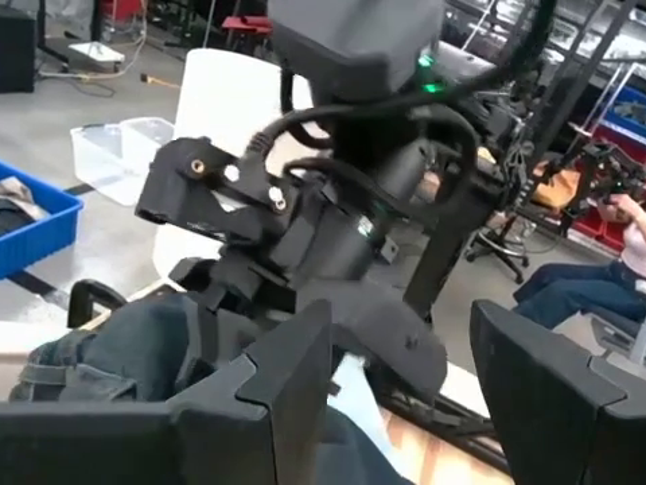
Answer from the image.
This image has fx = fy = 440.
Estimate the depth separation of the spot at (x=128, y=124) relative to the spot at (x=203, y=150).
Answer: My estimate is 2.433 m.
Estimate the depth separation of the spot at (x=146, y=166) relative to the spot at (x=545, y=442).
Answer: My estimate is 2.367 m.
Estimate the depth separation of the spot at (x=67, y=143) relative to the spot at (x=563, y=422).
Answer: My estimate is 2.565 m.
